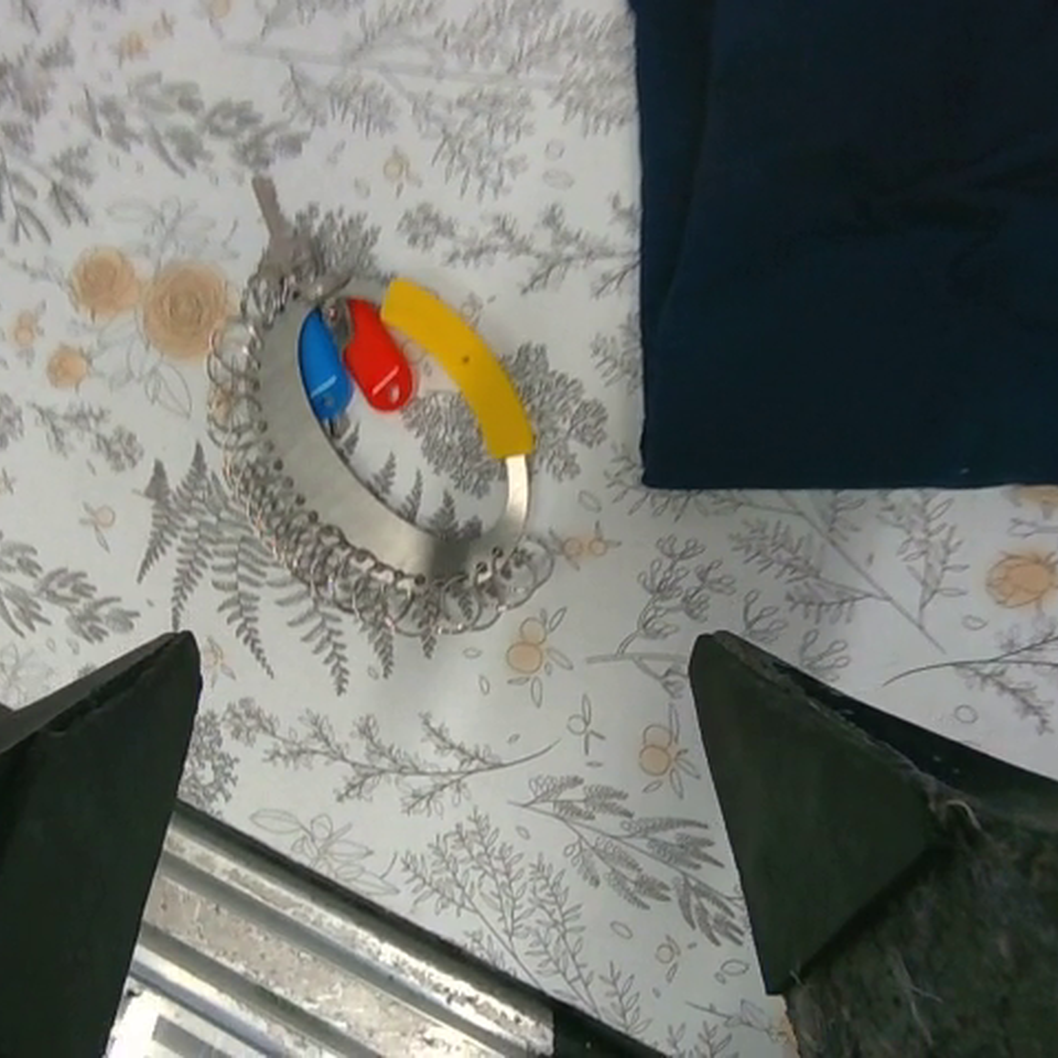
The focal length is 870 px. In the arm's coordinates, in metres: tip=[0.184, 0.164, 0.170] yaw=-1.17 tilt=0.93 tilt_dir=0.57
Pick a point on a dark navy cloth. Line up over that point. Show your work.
Dark navy cloth: pixel (895, 263)
Spot straight below the gripper: (555, 607)
Offset right in the picture ≈ 0.107 m
Offset up in the picture ≈ 0.104 m
Picture right, in the arm's axes = (cos(yaw), sin(yaw)) = (cos(-1.17), sin(-1.17)) = (0.390, -0.921)
Picture up, in the arm's axes = (-sin(yaw), cos(yaw)) = (0.921, 0.390)
Move = offset right × picture right + offset up × picture up = 0.107 × (0.390, -0.921) + 0.104 × (0.921, 0.390) = (0.138, -0.058) m
Target = tip + move = (0.184, 0.164) + (0.138, -0.058) = (0.322, 0.106) m
Distance to move = √(0.138² + (-0.058)²) = 0.150 m
Lined up before moving (within 0.02 m)? 0.150 ≥ 0.02, so no
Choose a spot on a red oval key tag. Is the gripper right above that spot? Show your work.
Red oval key tag: pixel (378, 362)
Spot straight below the gripper: (555, 607)
Offset right in the picture ≈ -0.064 m
Offset up in the picture ≈ 0.091 m
Picture right, in the arm's axes = (cos(yaw), sin(yaw)) = (cos(-1.17), sin(-1.17)) = (0.390, -0.921)
Picture up, in the arm's axes = (-sin(yaw), cos(yaw)) = (0.921, 0.390)
Move = offset right × picture right + offset up × picture up = -0.064 × (0.390, -0.921) + 0.091 × (0.921, 0.390) = (0.059, 0.094) m
Target = tip + move = (0.184, 0.164) + (0.059, 0.094) = (0.243, 0.258) m
Distance to move = √(0.059² + 0.094²) = 0.111 m
Lined up (within 0.02 m)? 0.111 ≥ 0.02, so no
